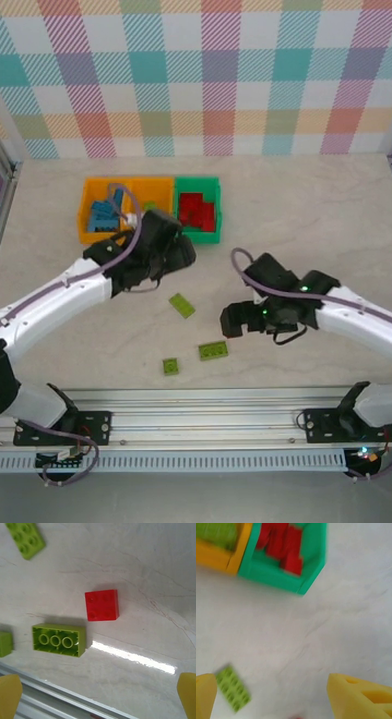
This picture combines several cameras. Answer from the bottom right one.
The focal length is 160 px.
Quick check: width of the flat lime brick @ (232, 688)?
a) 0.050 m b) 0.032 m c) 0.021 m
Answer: b
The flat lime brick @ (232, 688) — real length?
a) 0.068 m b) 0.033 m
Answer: a
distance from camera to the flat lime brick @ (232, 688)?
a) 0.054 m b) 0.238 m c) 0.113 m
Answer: b
